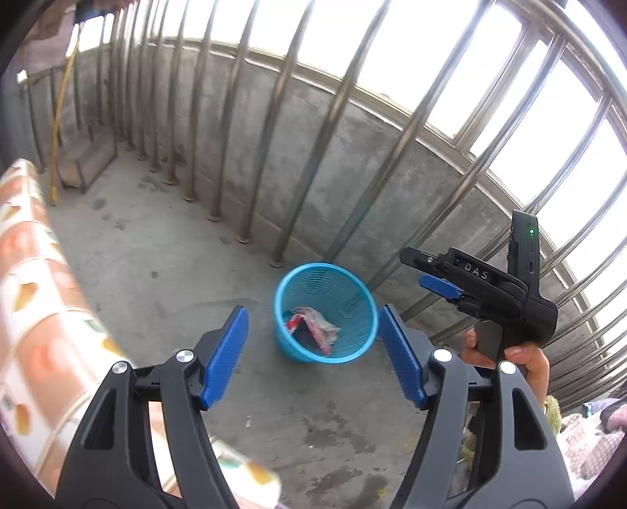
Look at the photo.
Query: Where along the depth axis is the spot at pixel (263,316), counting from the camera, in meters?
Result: 0.68 meters
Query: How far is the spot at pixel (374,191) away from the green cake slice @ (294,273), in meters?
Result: I can't spot any green cake slice.
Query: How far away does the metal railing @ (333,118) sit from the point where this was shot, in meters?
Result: 0.43 meters
